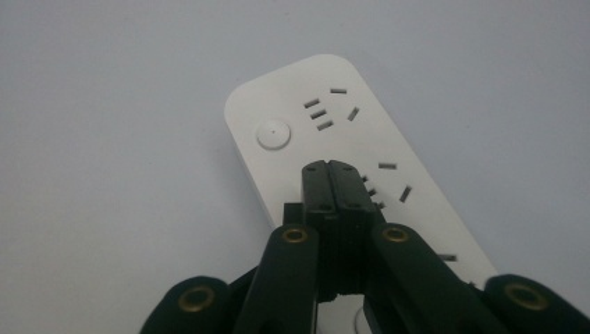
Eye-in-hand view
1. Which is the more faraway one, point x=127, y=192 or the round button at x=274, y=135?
point x=127, y=192
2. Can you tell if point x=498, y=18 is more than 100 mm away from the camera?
Yes
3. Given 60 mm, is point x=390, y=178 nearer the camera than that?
No
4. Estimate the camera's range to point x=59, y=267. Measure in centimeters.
14.0
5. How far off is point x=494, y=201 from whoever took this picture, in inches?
6.1
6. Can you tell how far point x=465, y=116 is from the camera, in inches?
6.8
